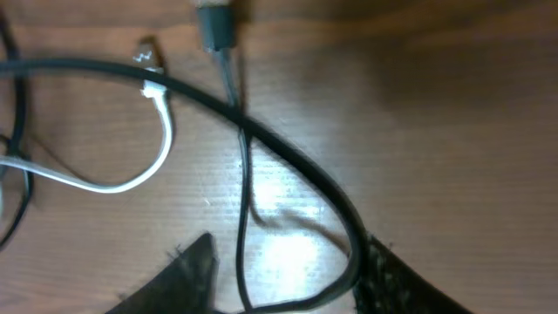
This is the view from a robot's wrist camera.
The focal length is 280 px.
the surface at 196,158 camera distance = 17 cm
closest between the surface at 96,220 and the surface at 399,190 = the surface at 399,190
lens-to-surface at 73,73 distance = 16 cm
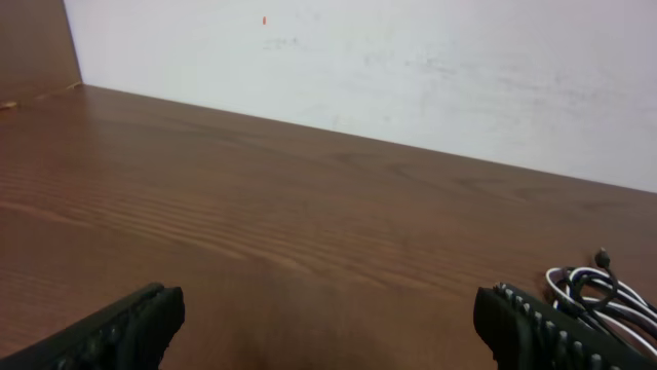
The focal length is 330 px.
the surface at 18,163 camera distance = 40 cm
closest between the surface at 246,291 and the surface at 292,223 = the surface at 246,291
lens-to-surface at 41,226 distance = 32 cm
